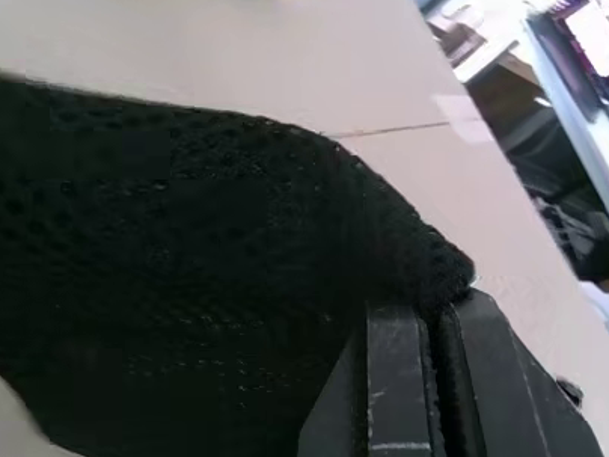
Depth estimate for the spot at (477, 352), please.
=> From the look of it, the spot at (477, 352) is 7.0 cm from the camera.
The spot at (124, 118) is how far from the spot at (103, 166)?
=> The spot at (103, 166) and the spot at (124, 118) sit about 0.8 cm from each other.
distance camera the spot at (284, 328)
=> The photo places the spot at (284, 328) at a depth of 10.5 cm.
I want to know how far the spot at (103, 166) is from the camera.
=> The spot at (103, 166) lies at roughly 9.4 cm from the camera.
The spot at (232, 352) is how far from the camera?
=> The depth of the spot at (232, 352) is 11.2 cm.
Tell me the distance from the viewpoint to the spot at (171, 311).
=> The spot at (171, 311) appears at a camera distance of 11.2 cm.
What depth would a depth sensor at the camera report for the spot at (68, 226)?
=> The estimated depth of the spot at (68, 226) from the camera is 10.0 cm.
